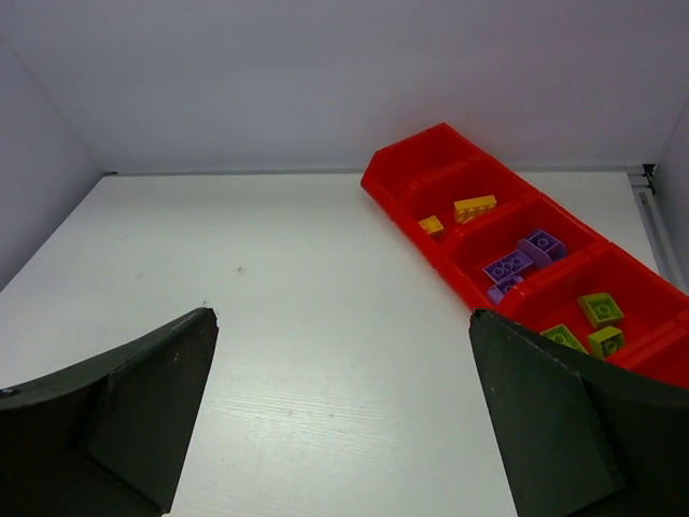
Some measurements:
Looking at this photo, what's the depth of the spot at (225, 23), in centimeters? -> About 70.7 centimeters.
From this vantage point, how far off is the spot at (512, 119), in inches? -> About 28.2 inches.
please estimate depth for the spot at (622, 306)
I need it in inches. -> About 20.4 inches.
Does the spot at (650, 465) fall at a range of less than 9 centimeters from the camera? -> Yes.
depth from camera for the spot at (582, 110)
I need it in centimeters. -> About 67.9 centimeters.
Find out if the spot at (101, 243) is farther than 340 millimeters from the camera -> Yes.
